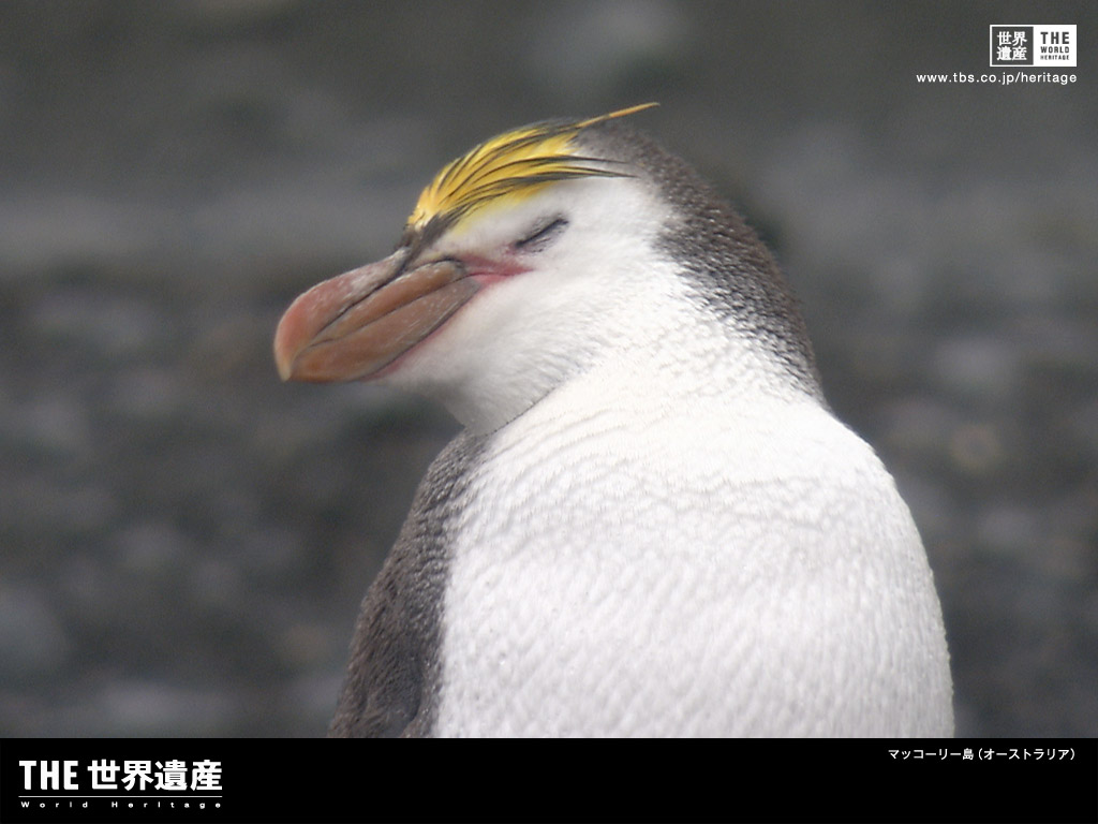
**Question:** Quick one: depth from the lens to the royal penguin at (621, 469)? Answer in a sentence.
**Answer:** The photo places the royal penguin at (621, 469) at a depth of 51.8 centimeters.

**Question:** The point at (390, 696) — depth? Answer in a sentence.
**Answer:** The point at (390, 696) lies at roughly 55.6 centimeters from the camera.

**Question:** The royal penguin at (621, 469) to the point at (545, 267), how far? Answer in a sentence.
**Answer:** The estimated distance from the point at (545, 267) to the royal penguin at (621, 469) is 6.7 centimeters.

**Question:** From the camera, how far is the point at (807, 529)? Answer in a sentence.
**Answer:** The distance from the camera to the point at (807, 529) is 51.2 centimeters.

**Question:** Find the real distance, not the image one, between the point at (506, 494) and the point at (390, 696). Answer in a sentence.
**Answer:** The 3D distance between the point at (506, 494) and the point at (390, 696) comes to 8.0 centimeters.

